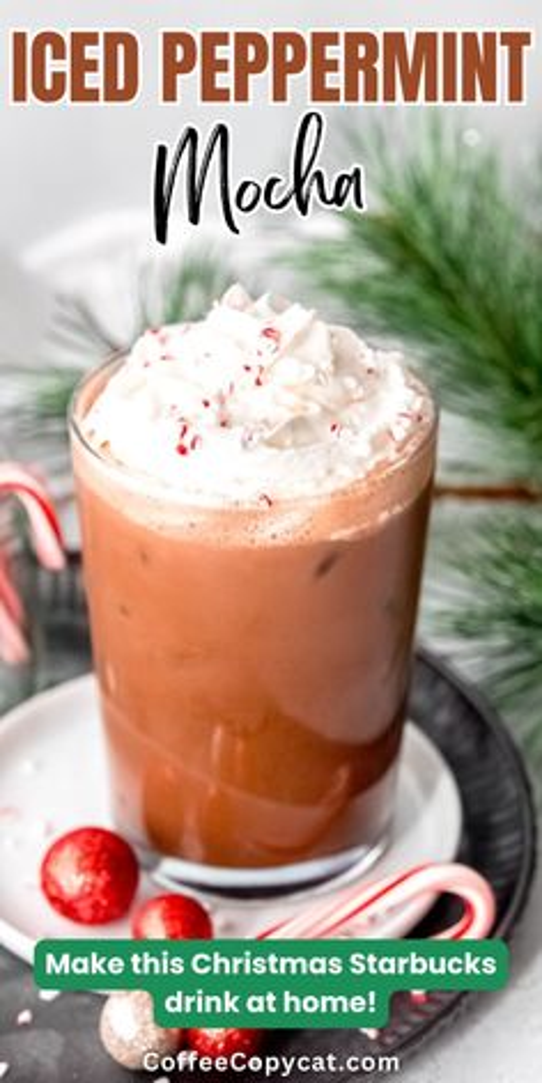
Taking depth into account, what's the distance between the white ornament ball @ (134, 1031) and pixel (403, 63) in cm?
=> 24.4 cm
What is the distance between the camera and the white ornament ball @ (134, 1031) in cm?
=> 59.6 cm
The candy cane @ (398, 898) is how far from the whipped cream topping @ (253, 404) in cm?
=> 12.7 cm
